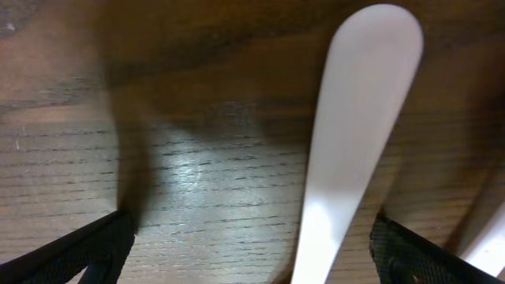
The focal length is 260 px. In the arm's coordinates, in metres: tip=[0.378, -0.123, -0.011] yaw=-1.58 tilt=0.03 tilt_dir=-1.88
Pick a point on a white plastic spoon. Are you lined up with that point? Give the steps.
White plastic spoon: at (375, 47)
Spot straight below the gripper: (249, 232)
Offset right in the picture ≈ 0.031 m
Offset up in the picture ≈ 0.066 m
Picture right, in the arm's axes = (cos(yaw), sin(yaw)) = (cos(-1.58), sin(-1.58)) = (-0.009, -1.000)
Picture up, in the arm's axes = (-sin(yaw), cos(yaw)) = (1.000, -0.009)
Move = offset right · picture right + offset up · picture up = 0.031 · (-0.009, -1.000) + 0.066 · (1.000, -0.009) = (0.066, -0.032) m
Target = tip + move = (0.378, -0.123) + (0.066, -0.032) = (0.444, -0.155) m
Distance to move = √(0.066² + (-0.032)²) = 0.073 m
Lined up (within 0.02 m)? 0.073 ≥ 0.02, so no
